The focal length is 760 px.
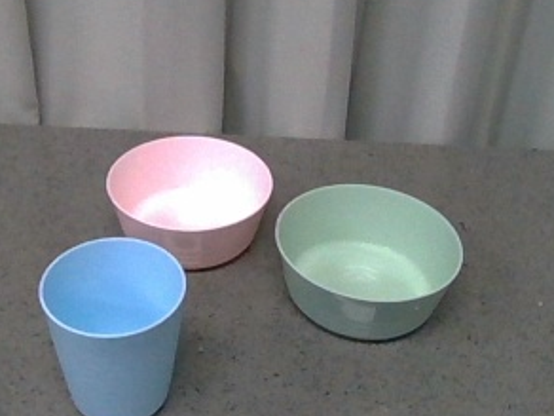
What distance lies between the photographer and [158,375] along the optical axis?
0.408 m

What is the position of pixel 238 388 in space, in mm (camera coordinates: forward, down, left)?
(457, 106, 24)

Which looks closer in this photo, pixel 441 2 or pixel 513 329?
pixel 513 329

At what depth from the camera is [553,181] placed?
2.207 ft

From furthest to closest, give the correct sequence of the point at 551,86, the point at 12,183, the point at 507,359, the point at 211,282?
the point at 551,86
the point at 12,183
the point at 211,282
the point at 507,359

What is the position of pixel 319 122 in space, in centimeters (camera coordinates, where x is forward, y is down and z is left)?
(69.7, -7.8, -3.8)

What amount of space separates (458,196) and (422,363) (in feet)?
0.649

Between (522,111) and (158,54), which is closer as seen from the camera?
(158,54)

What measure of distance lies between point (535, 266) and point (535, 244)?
2.8 cm

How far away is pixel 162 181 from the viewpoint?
0.598 metres

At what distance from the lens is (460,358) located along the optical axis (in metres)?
0.493

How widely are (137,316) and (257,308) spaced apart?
9.5cm

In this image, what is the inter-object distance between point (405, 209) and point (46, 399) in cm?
27.4

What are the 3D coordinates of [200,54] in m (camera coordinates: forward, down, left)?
(0.652, -0.135, 0.068)

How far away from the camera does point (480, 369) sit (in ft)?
1.601

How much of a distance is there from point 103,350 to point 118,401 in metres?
0.046

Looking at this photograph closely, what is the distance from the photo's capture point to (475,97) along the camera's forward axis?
0.715m

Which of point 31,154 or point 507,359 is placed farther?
point 31,154

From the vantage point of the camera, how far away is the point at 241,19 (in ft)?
2.165

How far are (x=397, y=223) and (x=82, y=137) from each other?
11.73 inches

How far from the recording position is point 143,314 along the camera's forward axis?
0.447m

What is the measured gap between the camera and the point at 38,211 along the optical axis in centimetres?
58.0

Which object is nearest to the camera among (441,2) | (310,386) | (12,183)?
(310,386)
